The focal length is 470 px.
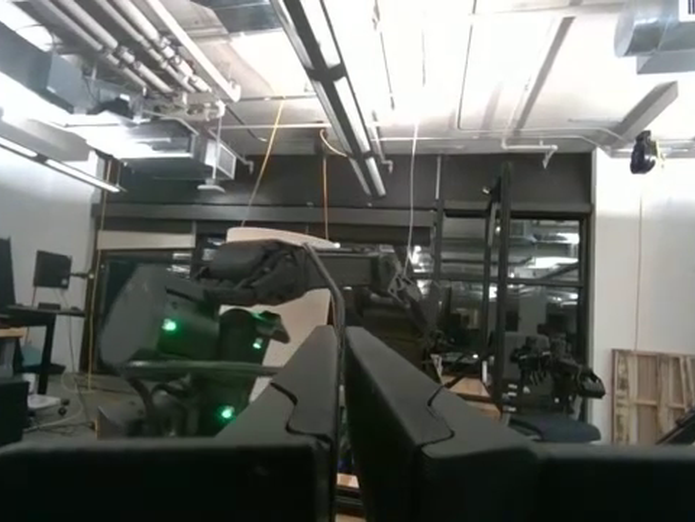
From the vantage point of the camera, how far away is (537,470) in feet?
0.120

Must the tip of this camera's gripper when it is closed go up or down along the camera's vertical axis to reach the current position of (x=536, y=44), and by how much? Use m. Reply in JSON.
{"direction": "up", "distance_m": 1.559}

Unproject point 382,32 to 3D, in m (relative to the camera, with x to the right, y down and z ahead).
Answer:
(0.239, -1.580, 3.283)

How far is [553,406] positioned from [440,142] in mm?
3451

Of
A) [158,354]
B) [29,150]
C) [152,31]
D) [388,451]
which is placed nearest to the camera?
[388,451]

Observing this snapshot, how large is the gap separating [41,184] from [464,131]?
173.55 inches

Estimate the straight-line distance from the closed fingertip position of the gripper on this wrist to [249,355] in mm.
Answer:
281

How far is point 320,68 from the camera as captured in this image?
2.489 meters

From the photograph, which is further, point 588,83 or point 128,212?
point 128,212

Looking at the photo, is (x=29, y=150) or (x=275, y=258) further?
(x=29, y=150)

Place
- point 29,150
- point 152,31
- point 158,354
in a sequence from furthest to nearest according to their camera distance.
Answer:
1. point 29,150
2. point 152,31
3. point 158,354

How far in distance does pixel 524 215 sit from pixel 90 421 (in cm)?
468.7

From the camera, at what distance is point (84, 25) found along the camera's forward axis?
3.224 m

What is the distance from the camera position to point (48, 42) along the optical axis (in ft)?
11.282

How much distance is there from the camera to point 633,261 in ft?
15.704

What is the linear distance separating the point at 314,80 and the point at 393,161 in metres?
2.818

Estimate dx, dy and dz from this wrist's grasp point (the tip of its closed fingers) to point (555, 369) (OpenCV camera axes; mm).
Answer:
(888, 445, 1975)

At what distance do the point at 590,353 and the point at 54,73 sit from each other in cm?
547.4

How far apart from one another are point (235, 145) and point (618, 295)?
14.017 ft

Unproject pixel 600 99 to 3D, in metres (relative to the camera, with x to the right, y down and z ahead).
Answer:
(2.139, -1.374, 4.167)

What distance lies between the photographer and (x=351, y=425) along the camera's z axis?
0.091m

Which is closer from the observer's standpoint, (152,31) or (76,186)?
(152,31)

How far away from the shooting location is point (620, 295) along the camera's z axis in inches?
188.37

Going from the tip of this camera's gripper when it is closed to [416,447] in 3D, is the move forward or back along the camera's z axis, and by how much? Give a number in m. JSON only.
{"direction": "back", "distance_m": 0.050}

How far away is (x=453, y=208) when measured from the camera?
5132 mm

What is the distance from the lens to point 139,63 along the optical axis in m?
3.661

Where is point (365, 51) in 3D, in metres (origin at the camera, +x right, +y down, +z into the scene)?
(0.125, -1.529, 3.457)
